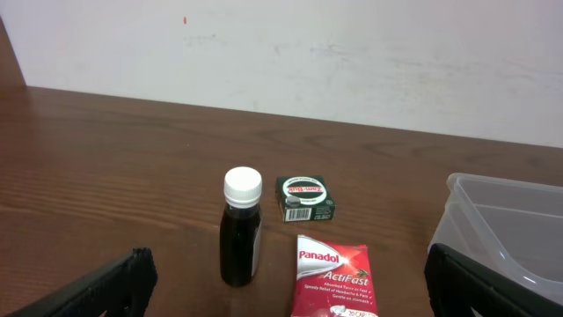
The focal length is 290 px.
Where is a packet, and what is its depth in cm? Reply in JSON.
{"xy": [335, 294], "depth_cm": 23.3}
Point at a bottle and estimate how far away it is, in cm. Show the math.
Location: (241, 221)
Endpoints: (221, 225), (260, 228)
Span in pixels = sqrt((260 - 221)^2 + (228 - 225)^2) = 39 px
Real span: about 3.3 cm
Distance from the camera = focal length * real span / span in pixels = 290 * 3.3 / 39 = 24.5 cm
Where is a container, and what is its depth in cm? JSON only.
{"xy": [501, 223], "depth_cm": 31.2}
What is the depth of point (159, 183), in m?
0.385
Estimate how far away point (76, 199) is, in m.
0.342
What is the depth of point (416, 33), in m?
0.509
